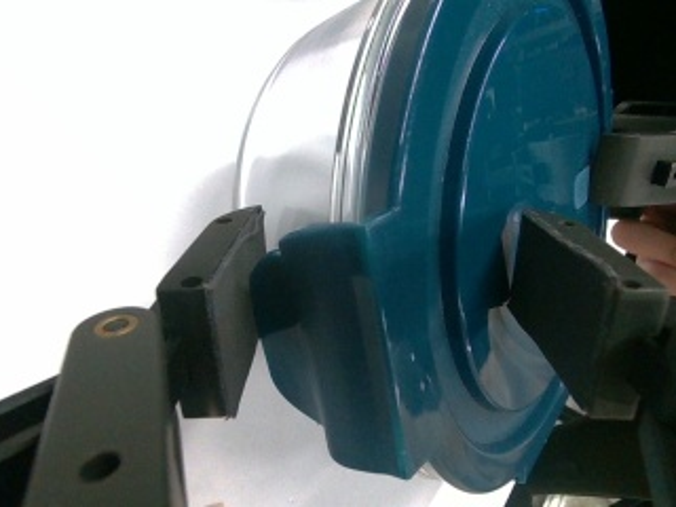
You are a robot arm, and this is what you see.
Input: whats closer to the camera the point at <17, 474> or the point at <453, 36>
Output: point at <17, 474>
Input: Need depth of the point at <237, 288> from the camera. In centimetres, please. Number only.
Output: 8.7
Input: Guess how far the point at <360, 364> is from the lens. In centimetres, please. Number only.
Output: 8.2
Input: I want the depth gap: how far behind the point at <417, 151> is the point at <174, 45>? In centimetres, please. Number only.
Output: 8.1
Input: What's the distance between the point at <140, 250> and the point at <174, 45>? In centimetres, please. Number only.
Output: 7.8
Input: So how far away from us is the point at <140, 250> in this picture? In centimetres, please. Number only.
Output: 13.5
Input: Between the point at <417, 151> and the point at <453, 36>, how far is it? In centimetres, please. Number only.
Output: 2.4
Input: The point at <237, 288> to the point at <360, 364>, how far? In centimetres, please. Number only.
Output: 2.7
